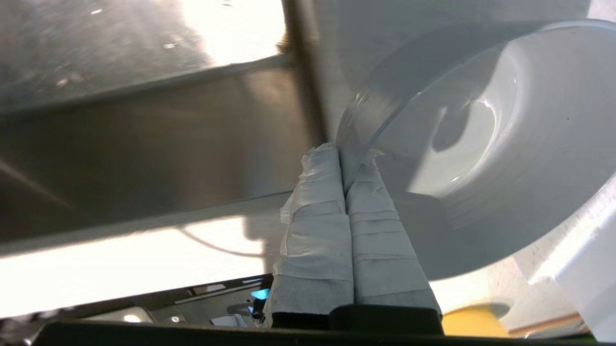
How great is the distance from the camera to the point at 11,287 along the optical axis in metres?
0.278

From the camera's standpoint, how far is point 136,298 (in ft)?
1.087

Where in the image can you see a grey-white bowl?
[481,144]
